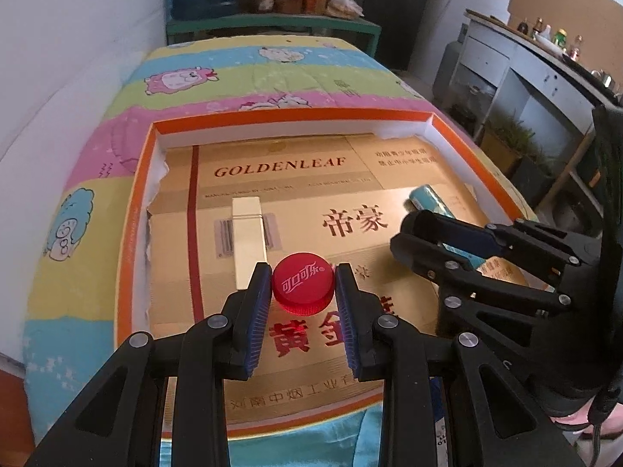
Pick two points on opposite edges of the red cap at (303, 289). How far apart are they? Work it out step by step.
True size ≈ 3.0 cm
Edges: (303, 252), (303, 316)
Size in the image = 316 - 252 = 64 px
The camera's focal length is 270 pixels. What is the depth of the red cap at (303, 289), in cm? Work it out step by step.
Depth = focal length × true size / size in the image = 270 × 3.0 / 64 = 12.7 cm
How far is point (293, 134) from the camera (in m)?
0.250
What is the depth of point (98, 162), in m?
0.204
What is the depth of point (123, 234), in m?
0.124
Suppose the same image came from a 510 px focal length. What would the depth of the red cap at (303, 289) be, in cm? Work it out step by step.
Depth = focal length × true size / size in the image = 510 × 3.0 / 64 = 23.9 cm
